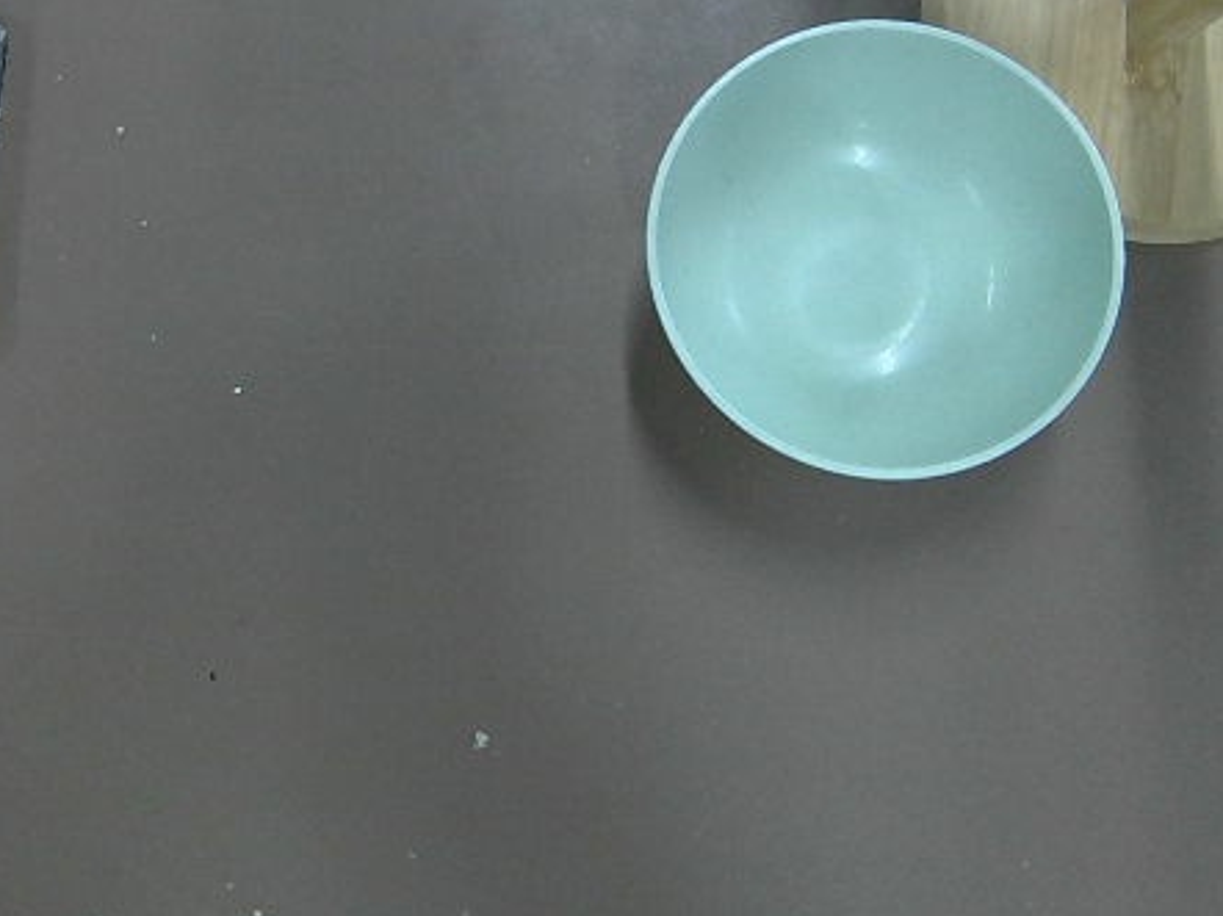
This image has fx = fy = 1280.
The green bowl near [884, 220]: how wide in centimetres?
Just about 13.4 cm.
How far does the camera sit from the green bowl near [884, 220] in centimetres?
Close to 41.2 cm.
